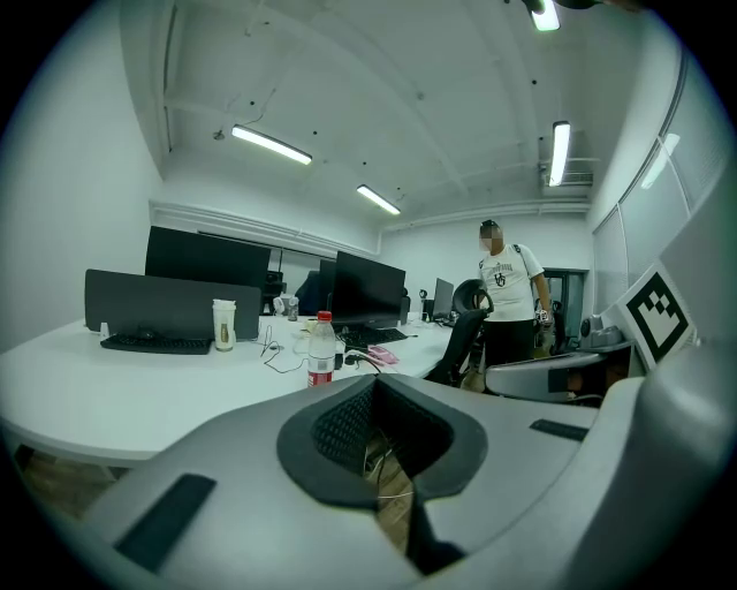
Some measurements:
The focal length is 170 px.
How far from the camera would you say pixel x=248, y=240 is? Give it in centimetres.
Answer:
Approximately 259.9 cm
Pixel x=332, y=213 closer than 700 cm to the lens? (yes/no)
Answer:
Yes
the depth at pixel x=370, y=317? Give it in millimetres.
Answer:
Approximately 1037 mm
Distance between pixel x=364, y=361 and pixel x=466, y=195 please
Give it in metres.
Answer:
Approximately 3.990 m
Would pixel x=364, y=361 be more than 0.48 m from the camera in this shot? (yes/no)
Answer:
Yes
